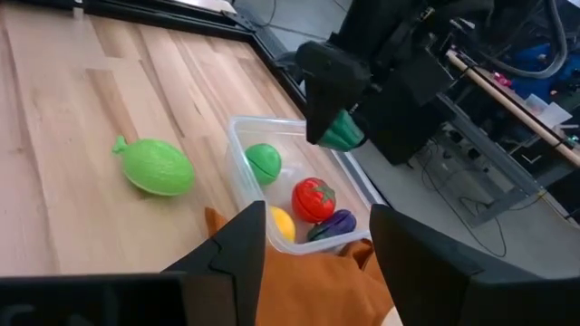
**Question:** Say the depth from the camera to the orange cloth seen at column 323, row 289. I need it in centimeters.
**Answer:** 25 cm

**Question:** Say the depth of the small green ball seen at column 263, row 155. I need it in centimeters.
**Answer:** 34 cm

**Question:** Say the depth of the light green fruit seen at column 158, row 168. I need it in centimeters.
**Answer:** 28 cm

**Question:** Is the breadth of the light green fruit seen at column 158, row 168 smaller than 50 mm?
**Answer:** No

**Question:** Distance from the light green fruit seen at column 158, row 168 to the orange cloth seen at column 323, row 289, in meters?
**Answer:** 0.19 m

